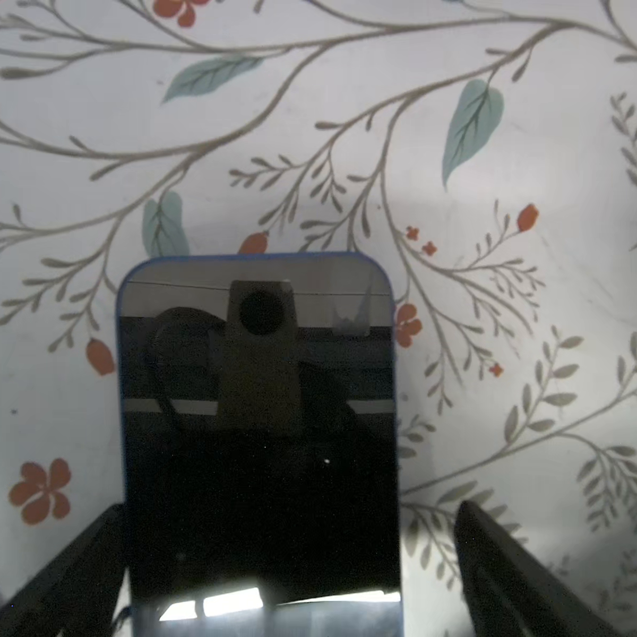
How far apart are the jaw tips and the phone at pixel (256, 341)?
1. 0.8 inches
2. 0.4 inches
3. 1.8 inches
4. 4.0 inches
3. 1.8 inches
